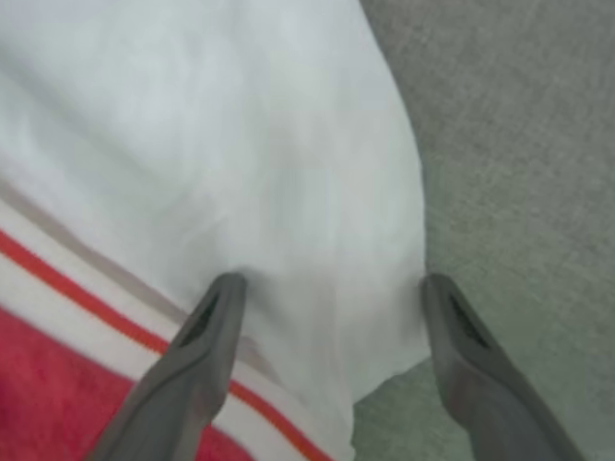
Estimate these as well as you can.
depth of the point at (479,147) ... 107 mm
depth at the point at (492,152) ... 107 mm
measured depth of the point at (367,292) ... 103 mm
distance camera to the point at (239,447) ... 104 mm
